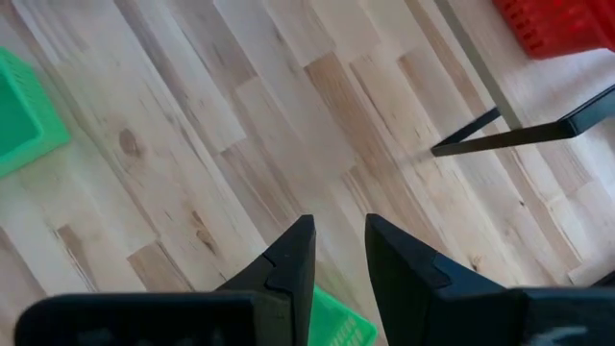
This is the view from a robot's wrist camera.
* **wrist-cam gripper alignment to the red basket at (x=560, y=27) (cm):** 12 right, 7 up
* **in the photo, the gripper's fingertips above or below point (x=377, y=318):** above
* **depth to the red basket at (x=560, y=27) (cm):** 16
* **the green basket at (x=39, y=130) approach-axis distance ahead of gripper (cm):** 17
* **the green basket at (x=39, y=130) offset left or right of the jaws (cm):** 25 left
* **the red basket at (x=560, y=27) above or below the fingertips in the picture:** above
